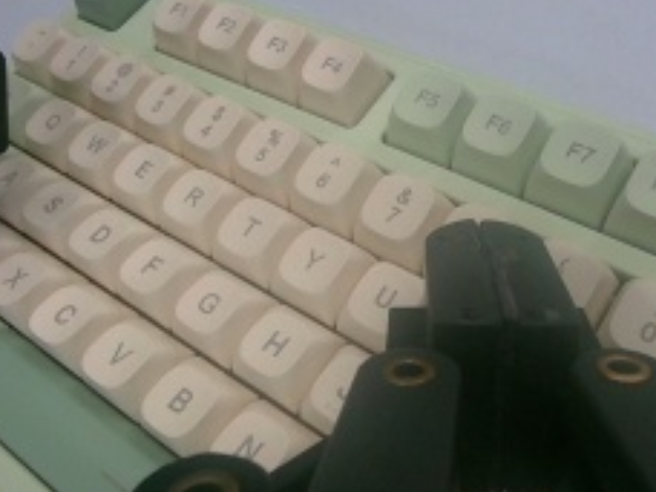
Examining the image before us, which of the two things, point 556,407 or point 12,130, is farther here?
point 12,130

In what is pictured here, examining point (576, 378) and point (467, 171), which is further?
point (467, 171)

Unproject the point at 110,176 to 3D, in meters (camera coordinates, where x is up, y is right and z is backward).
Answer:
(0.017, -0.053, -0.168)

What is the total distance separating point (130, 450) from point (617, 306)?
3.78 inches

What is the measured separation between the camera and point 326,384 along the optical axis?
0.119 metres

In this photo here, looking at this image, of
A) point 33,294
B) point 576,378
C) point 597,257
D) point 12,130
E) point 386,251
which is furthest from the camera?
point 12,130

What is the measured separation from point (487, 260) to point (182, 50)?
0.138 m

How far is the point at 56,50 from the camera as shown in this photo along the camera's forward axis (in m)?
0.202

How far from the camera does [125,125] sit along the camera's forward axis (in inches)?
7.13

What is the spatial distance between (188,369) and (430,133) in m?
0.072

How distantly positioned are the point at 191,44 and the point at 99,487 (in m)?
0.119

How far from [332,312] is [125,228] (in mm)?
57

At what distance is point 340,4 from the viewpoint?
23.9 cm

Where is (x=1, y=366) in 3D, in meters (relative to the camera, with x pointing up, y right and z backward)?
(-0.026, -0.069, -0.147)

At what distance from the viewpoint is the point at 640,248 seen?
0.388 ft

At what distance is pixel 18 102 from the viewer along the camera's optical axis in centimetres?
19.3

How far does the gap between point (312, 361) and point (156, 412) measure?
0.104 ft

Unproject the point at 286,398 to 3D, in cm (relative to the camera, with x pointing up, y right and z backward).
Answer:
(-3.0, -0.8, -12.3)

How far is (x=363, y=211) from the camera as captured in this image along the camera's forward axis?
5.33 inches

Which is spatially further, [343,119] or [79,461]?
[343,119]

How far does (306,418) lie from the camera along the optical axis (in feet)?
0.399

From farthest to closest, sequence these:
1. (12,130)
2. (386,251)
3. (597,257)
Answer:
1. (12,130)
2. (386,251)
3. (597,257)

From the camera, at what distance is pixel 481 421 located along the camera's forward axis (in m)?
0.072
